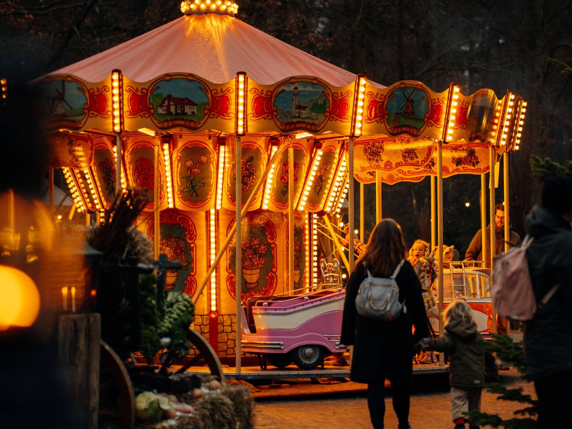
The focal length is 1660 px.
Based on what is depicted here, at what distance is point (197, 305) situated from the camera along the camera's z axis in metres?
23.7

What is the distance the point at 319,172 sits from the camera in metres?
25.1

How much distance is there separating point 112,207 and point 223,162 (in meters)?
11.6

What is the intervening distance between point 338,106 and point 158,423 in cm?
1056

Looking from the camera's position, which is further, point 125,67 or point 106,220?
point 125,67

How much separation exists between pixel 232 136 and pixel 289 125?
3133 millimetres

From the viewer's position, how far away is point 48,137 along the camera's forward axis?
274 inches

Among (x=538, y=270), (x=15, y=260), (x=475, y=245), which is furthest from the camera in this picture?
(x=475, y=245)

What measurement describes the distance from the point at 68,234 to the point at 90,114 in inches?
382

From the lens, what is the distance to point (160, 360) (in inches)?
875

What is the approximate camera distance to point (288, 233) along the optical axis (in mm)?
24642

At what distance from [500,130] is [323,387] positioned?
4.87m

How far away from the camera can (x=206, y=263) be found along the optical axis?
940 inches

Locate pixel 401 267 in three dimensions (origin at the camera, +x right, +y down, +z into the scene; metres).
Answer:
(0.98, 0.45, 14.12)

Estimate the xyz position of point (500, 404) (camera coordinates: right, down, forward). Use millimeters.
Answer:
(2541, 2252, 19679)

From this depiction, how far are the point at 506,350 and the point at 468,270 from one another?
13.1 meters

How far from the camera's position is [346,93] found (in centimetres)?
2110

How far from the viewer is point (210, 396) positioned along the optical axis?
1212cm

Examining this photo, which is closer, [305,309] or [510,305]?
[510,305]

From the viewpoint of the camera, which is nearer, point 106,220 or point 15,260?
point 15,260

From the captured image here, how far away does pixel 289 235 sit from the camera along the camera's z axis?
80.7 feet

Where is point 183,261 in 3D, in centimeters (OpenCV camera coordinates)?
(-146, 68, 2378)

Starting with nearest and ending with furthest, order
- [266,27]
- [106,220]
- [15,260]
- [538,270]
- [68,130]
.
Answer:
1. [15,260]
2. [538,270]
3. [106,220]
4. [68,130]
5. [266,27]
